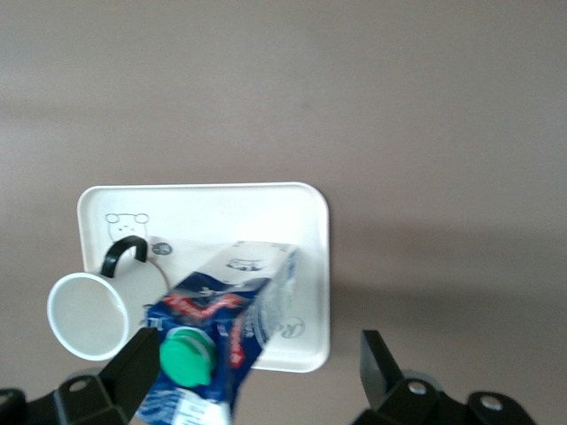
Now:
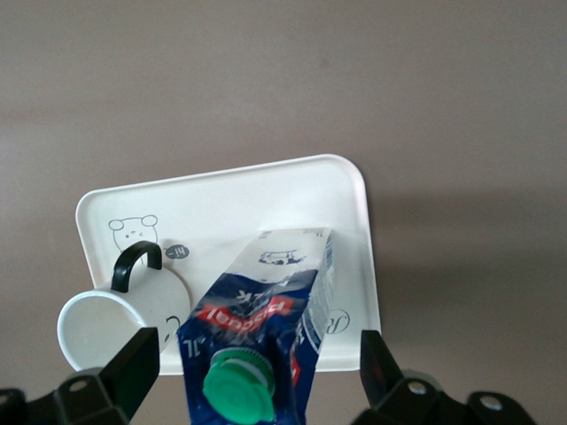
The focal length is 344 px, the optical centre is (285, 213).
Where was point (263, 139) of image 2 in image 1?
[248, 162]
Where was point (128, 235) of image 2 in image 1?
[121, 229]
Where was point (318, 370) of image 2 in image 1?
[268, 368]
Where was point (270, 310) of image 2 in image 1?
[221, 303]
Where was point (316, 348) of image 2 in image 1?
[263, 344]
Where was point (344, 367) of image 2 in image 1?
[293, 369]
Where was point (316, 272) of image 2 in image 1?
[269, 280]
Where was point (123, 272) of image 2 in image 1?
[112, 260]
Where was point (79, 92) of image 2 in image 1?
[96, 100]
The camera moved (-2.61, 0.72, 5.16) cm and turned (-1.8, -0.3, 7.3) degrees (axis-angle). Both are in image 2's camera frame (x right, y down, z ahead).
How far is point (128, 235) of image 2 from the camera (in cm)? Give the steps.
Match in image 1: (121, 229)
Lens distortion: small
Corrected for the turn = (121, 229) rotated by (1.8, 0.3, -7.3) degrees = (126, 239)
Parallax in y = 239 − 235 = 4 px, too small to triangulate
Estimated depth ≈ 37.4 cm
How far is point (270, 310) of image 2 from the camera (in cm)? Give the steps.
Match in image 1: (221, 303)
Lens distortion: small
Corrected for the turn = (221, 303) rotated by (1.8, 0.3, -7.3) degrees = (235, 299)
Parallax in x = 235 − 270 = -35 px
Pixels from centre = 235 − 285 = -50 px
Depth = (focal length × move right − pixels from centre × move ahead) / parallax = (344 × (-2.61) − (-50) × 5.16) / (-35) = (-897.84 − (-258)) / (-35) = -639.84 / (-35) = 18.3 cm
